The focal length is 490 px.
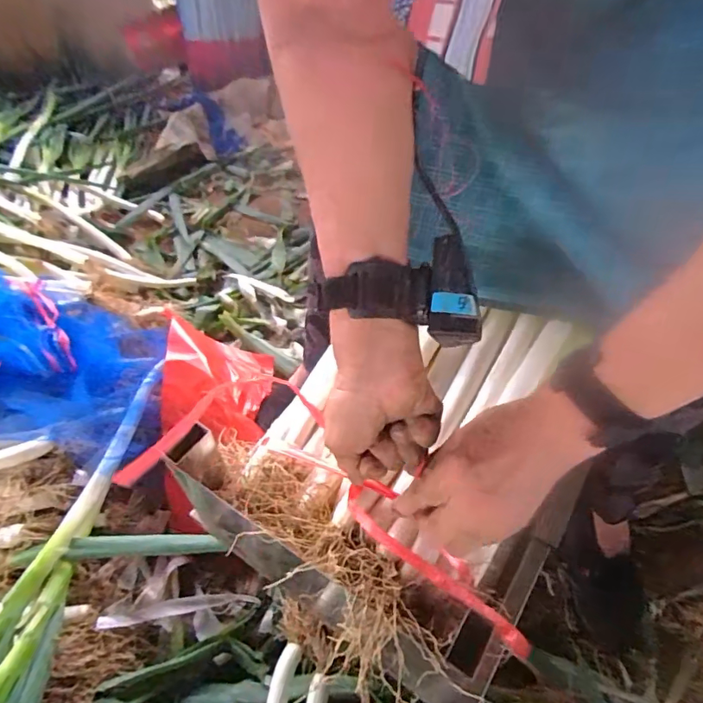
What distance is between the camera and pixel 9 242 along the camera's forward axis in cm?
109.4

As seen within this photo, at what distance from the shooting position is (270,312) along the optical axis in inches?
41.58

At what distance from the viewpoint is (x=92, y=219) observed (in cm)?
121.7

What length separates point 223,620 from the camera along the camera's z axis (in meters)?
0.67

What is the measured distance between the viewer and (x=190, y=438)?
0.42 m

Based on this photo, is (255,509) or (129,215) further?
(129,215)

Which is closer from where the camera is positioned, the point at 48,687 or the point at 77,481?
the point at 48,687

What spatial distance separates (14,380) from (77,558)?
28.4 centimetres

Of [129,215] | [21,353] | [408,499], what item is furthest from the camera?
[129,215]

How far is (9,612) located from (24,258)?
80.0cm

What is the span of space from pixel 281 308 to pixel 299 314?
0.04 metres

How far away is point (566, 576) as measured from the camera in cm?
66.8

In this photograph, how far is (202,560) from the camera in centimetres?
71.7

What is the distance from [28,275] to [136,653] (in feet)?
2.73

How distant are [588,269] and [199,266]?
0.95 m

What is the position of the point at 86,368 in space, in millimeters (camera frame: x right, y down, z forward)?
(-393, 28, 739)

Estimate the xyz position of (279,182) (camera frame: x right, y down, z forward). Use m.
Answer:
(-0.200, -0.468, 1.401)

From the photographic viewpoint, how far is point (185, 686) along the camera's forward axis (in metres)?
0.60

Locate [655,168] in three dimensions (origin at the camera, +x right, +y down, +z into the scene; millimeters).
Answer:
(224, -133, 364)

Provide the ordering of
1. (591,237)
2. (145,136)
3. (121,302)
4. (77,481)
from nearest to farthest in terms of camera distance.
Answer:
(591,237), (77,481), (121,302), (145,136)

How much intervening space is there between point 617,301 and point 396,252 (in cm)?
19.6

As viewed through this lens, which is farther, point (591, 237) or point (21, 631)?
point (21, 631)

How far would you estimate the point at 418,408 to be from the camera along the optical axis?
336 millimetres
